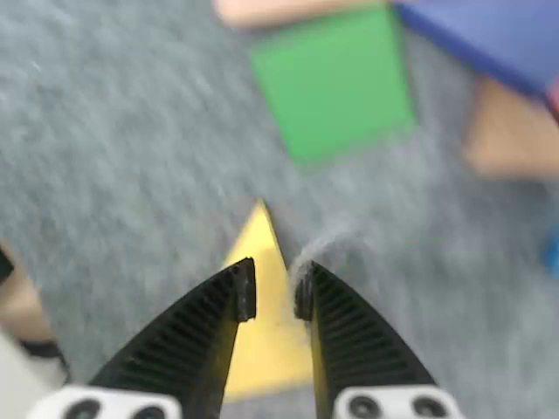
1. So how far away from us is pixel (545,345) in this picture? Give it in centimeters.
The z-distance from the camera to pixel (545,345) is 16.3 centimetres.
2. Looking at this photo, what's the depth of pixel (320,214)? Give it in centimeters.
Looking through the camera, pixel (320,214) is about 13.7 centimetres away.
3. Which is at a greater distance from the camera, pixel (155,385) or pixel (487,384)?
Ranking pixel (155,385) and pixel (487,384) by depth, the farther comes out as pixel (487,384).
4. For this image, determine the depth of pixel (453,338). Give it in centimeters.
The depth of pixel (453,338) is 16.2 centimetres.
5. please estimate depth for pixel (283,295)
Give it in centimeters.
Pixel (283,295) appears at a camera distance of 14.4 centimetres.
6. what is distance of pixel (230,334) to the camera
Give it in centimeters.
From the lens, pixel (230,334) is about 10.6 centimetres away.
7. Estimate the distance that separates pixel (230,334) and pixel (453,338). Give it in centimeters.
Between pixel (230,334) and pixel (453,338), the distance is 10.3 centimetres.
